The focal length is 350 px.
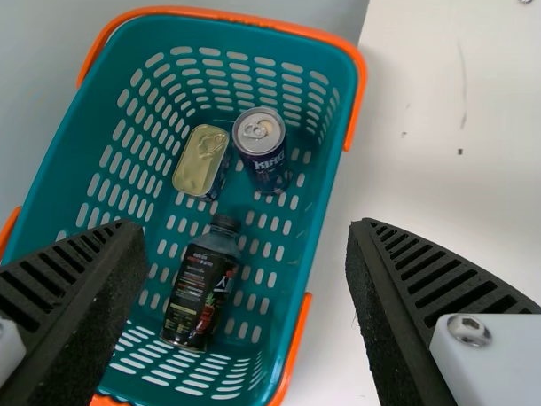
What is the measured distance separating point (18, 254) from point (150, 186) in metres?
0.186

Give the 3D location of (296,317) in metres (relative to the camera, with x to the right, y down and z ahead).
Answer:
(0.019, 0.086, 0.260)

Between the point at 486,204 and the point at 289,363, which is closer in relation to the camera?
the point at 289,363

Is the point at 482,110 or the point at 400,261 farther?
the point at 482,110

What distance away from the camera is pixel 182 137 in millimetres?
507

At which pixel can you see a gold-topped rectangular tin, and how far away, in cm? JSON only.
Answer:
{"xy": [200, 162], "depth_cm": 46.6}

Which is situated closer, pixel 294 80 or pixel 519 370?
pixel 519 370

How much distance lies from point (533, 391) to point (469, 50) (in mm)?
417

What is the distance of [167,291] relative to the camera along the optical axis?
18.76 inches

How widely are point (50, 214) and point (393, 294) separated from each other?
0.338 meters

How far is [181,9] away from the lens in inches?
14.60

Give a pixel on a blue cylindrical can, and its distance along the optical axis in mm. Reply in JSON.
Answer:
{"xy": [262, 152], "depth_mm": 352}

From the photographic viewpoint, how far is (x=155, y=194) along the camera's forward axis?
1.562ft

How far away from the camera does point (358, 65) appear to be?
12.50 inches

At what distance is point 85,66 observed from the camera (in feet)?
1.107

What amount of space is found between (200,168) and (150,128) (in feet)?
0.268

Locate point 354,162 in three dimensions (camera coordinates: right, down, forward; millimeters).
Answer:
(86, -41, 354)

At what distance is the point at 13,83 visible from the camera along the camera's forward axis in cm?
49.1

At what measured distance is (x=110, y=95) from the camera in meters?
0.362

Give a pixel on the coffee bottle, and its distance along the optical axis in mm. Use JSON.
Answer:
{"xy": [199, 295], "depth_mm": 403}
